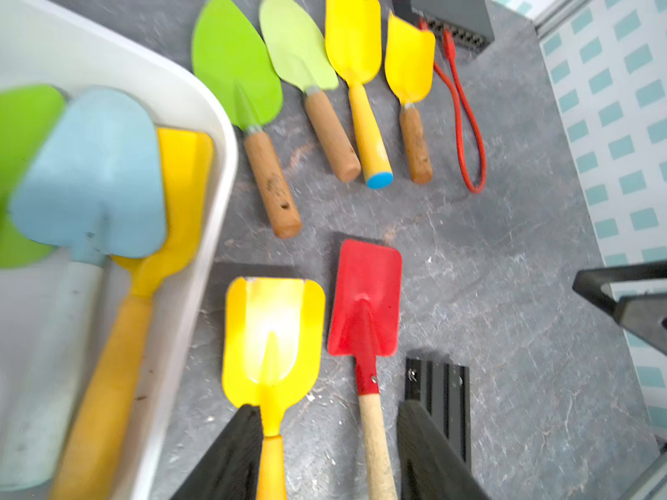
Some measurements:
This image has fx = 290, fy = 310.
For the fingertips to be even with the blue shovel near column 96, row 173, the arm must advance 11.5 cm.
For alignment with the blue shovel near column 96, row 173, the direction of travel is left.
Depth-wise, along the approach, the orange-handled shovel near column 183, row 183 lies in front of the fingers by 13.0 cm.
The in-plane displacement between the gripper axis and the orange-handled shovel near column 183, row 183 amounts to 9.3 cm to the left and 4.0 cm up.
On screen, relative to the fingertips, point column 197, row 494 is lower.
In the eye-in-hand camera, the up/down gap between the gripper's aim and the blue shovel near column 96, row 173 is 4.9 cm up.
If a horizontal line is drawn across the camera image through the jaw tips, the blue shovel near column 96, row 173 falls above it.
